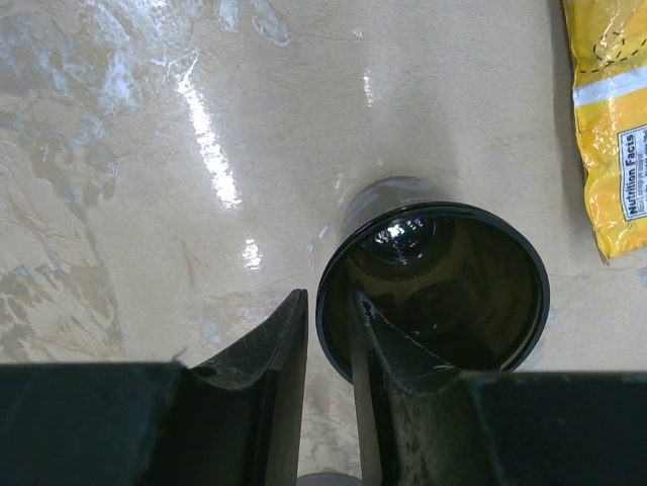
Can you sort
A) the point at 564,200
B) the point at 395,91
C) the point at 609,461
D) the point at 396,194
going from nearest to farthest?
the point at 609,461
the point at 396,194
the point at 395,91
the point at 564,200

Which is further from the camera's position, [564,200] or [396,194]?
[564,200]

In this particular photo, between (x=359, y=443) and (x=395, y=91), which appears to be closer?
(x=359, y=443)

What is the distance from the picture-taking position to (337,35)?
0.661 feet

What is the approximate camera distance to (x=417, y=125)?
0.719ft

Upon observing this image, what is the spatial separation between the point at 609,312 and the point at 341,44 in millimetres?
246

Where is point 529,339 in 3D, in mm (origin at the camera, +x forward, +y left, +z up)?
(159, -79, -36)

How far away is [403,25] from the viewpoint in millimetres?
199

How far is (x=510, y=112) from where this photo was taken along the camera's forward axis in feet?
0.71

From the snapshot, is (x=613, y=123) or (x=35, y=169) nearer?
(x=613, y=123)

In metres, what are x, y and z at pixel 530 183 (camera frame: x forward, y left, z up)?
(0.232, -0.117, 0.038)

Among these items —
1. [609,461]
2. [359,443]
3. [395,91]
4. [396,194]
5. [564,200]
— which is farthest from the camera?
[564,200]

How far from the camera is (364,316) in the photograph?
113 millimetres

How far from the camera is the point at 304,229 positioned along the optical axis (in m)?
0.25

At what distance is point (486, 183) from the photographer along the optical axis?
0.763 feet

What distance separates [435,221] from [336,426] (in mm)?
187

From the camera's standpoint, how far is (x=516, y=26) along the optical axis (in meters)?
0.20

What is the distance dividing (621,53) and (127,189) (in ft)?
0.88

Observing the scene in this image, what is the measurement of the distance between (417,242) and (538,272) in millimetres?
96

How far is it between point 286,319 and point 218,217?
0.15m

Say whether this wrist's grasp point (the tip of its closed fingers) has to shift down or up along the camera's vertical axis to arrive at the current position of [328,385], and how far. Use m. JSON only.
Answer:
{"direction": "down", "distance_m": 0.084}

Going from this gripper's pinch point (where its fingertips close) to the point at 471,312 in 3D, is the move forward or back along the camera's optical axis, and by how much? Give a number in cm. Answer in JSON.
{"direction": "forward", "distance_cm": 5.0}

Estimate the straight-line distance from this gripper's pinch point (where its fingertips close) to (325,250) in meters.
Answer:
0.10

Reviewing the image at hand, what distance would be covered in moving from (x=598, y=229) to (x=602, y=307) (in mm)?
79

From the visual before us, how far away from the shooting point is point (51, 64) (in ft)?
0.68

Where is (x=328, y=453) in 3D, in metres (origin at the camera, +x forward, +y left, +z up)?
(0.329, 0.003, -0.169)

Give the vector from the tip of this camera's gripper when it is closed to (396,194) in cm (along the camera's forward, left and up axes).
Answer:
(3.3, -3.1, 4.3)
